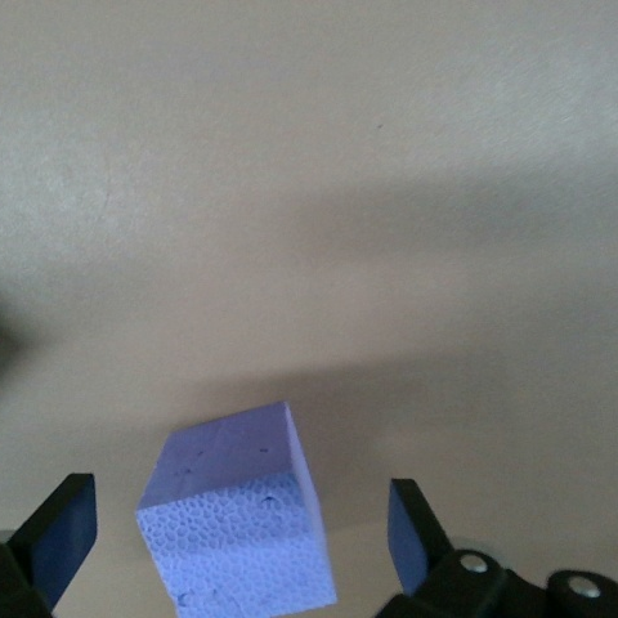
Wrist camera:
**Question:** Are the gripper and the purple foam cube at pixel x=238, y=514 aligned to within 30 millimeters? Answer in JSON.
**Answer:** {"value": true}

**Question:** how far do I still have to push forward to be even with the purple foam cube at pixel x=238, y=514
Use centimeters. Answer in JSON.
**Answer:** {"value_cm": 1.7}

